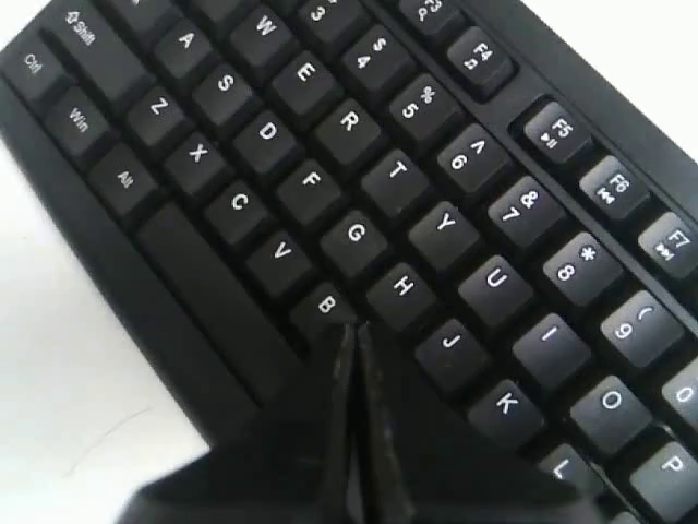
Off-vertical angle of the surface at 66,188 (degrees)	78
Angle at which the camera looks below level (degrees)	79
